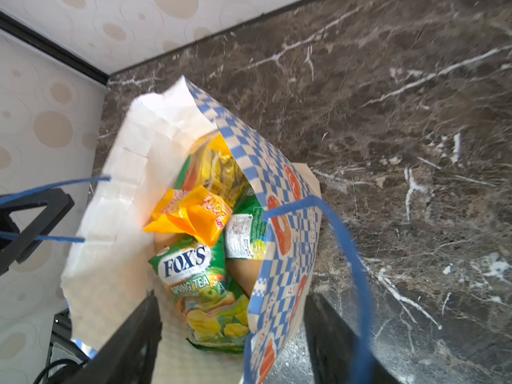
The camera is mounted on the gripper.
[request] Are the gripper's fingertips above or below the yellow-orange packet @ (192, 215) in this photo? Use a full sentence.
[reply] In the photo, the gripper's fingertips are below the yellow-orange packet @ (192, 215).
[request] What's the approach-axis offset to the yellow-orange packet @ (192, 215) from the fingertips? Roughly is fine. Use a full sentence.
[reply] Measured along the approach axis, the fingertips are short of the yellow-orange packet @ (192, 215) by 15 centimetres.
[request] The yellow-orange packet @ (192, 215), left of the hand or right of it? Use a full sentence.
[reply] With the gripper as reference, the yellow-orange packet @ (192, 215) sits to the left.
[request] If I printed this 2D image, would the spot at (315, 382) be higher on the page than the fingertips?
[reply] No.
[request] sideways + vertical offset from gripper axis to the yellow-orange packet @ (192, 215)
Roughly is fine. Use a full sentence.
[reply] The alignment correction needed for the yellow-orange packet @ (192, 215) in the gripper frame is 4 centimetres left and 7 centimetres down.
